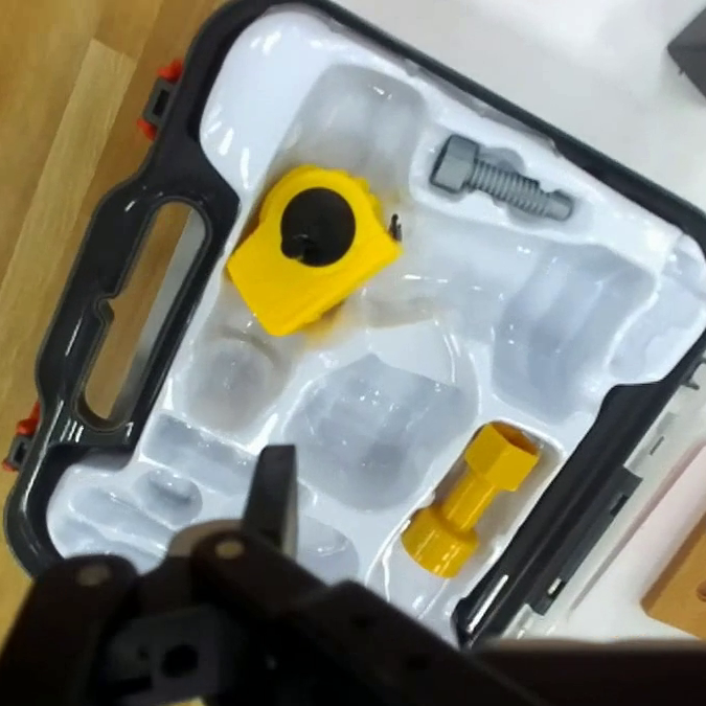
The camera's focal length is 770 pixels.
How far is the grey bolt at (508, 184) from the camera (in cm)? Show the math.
Real size ≈ 5.2 cm
Edges: (437, 158), (574, 208)
Size in the image = √((574 − 437)² + (208 − 158)²) = 146 px
Distance = focal length × real size / size in the image = 770 × 5.2 / 146 = 27.4 cm
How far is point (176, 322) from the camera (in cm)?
30.8
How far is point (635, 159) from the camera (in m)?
0.313
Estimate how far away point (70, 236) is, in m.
0.452
